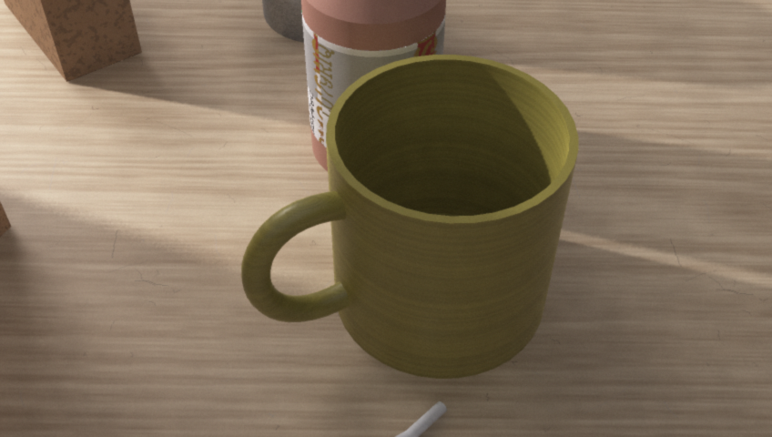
**Question:** The spot at (221,263) vs the spot at (261,267): is the first one farther from the camera?
**Answer:** yep

**Question:** The spot at (270,9) vs the mug at (421,262): is the first one farther from the camera?
**Answer:** yep

**Question:** The spot at (599,35) vs the spot at (325,285): is the first one farther from the camera?
**Answer:** yep

